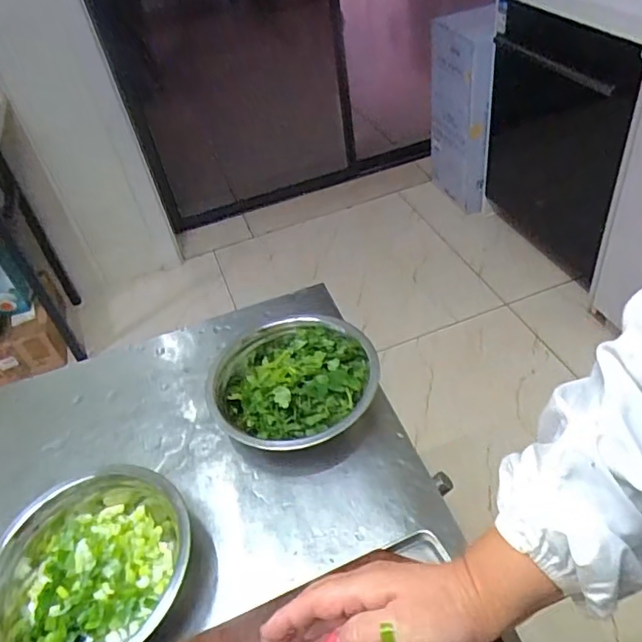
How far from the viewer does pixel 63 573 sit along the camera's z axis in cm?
47.2

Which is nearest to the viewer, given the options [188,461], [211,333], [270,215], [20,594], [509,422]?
[20,594]

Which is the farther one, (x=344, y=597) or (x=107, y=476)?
(x=107, y=476)

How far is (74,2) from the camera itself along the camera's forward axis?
1.59m

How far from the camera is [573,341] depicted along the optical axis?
1627mm

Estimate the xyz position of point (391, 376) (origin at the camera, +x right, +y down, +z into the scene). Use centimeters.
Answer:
(20.1, 15.9, 160.1)

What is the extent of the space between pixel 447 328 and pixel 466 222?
1.749 feet

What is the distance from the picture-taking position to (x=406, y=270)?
1931mm

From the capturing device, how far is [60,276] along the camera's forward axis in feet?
6.44

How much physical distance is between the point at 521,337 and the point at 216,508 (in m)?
1.33

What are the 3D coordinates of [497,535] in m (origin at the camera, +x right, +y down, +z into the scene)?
(0.113, 0.138, 0.360)

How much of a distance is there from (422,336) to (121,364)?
115.2 cm

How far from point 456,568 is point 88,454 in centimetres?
41.3

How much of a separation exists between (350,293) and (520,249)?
24.24 inches

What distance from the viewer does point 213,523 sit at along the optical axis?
1.710 ft

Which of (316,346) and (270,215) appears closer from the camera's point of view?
(316,346)

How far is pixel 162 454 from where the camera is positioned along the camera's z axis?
582 mm

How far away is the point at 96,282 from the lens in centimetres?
203.7

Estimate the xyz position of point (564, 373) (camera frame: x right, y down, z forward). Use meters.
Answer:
(0.685, 0.148, 1.578)

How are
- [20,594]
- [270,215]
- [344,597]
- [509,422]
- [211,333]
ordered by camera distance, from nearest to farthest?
[344,597] < [20,594] < [211,333] < [509,422] < [270,215]

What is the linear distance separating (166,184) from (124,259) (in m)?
0.34

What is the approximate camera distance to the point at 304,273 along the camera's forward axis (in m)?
2.05

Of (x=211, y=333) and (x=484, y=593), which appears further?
(x=211, y=333)
